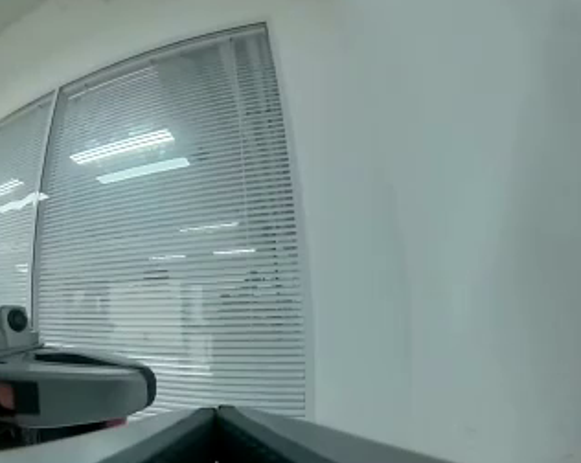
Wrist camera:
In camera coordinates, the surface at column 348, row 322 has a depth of 0.79 meters.
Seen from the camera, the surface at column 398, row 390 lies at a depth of 0.73 meters.
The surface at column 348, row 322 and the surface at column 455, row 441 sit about 0.50 meters from each other.
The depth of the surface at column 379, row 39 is 0.99 meters.
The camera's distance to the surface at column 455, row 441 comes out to 0.66 meters.
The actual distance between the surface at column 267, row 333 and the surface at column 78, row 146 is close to 1.11 meters.
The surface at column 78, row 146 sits 0.97 meters from the camera.
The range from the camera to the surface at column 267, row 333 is 0.81 meters.
